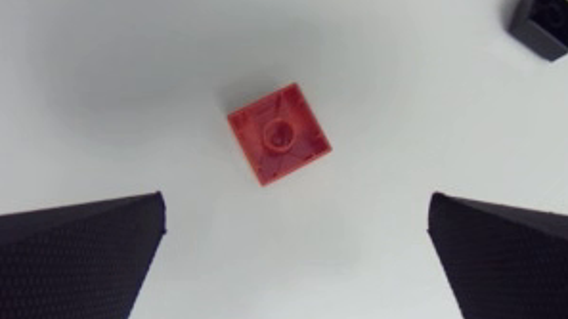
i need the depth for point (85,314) 3.1 in from the camera.
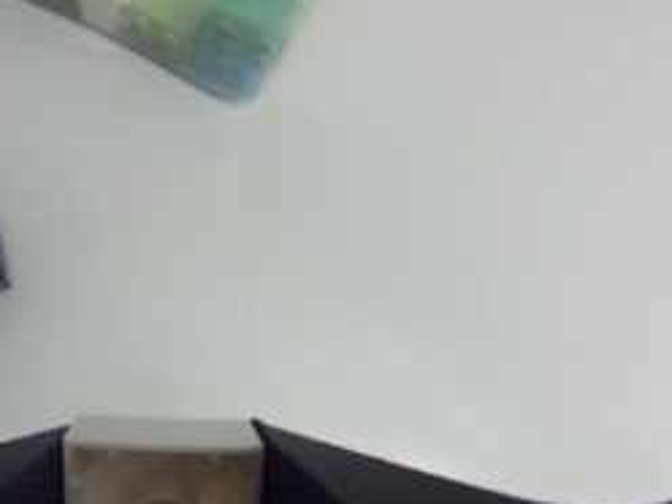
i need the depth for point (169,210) 10.0 in from the camera.
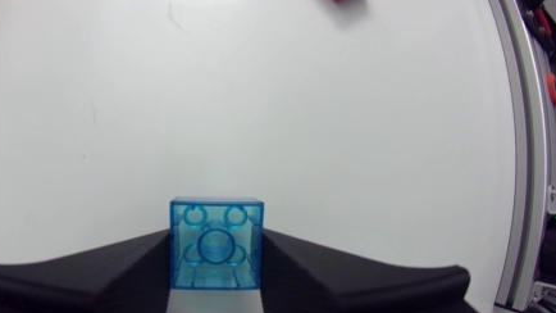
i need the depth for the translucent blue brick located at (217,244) 3.9 in from the camera.
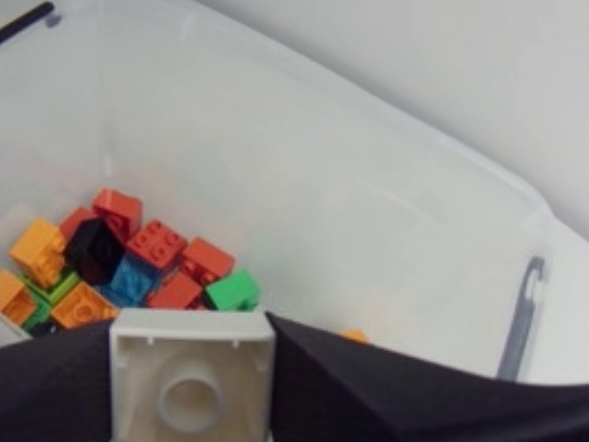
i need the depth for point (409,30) 18.9 in from the camera.
